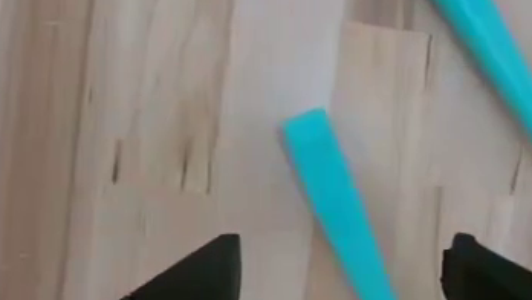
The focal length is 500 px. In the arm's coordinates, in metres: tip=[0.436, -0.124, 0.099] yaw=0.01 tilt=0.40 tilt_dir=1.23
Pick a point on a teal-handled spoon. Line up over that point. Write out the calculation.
Teal-handled spoon: pixel (335, 208)
Going straight down, the gripper lands at: (277, 219)
Offset right in the picture ≈ 0.021 m
Offset up in the picture ≈ 0.006 m
Picture right, in the arm's axes = (cos(yaw), sin(yaw)) = (cos(0.01), sin(0.01)) = (1.000, 0.010)
Picture up, in the arm's axes = (-sin(yaw), cos(yaw)) = (-0.010, 1.000)
Move = offset right × picture right + offset up × picture up = 0.021 × (1.000, 0.010) + 0.006 × (-0.010, 1.000) = (0.021, 0.006) m
Goal = tip + move = (0.436, -0.124) + (0.021, 0.006) = (0.457, -0.118) m
Distance to move = √(0.021² + 0.006²) = 0.022 m
Already lined up (within 0.02 m)? 0.022 ≥ 0.02, so no
